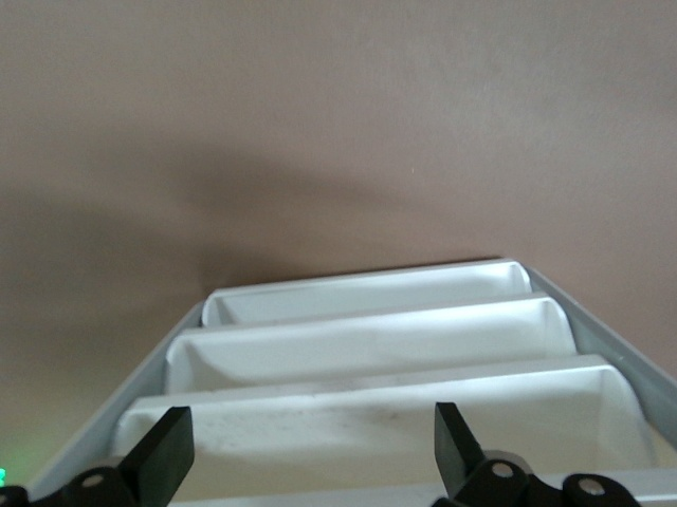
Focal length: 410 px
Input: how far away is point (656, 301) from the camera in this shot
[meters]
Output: 0.35 m
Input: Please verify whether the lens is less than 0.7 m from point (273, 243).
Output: Yes
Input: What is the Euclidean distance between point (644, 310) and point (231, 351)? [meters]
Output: 0.34 m
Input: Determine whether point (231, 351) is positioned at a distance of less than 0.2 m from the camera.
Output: No
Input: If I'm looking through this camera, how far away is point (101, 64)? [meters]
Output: 0.30 m
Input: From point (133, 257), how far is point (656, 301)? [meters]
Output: 0.45 m
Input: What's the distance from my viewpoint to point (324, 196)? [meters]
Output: 0.33 m
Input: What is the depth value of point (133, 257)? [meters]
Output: 0.35 m
